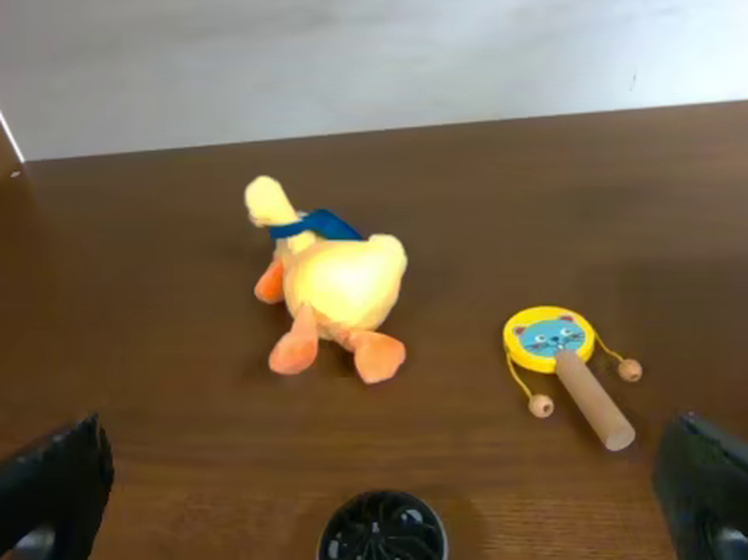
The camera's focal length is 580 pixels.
Input: is the rattle drum more right than the gripper fingers
Output: yes
Input: Tell me which way, left or right, the TCP should go for the duck.
Output: left
Input: Would a 9in advance of the TCP along its approach vector fall short of the rattle drum?
Output: no
Input: Compute the distance along the gripper's forward axis from the finger tips to the duck. Answer in inches.
Output: 8.6in
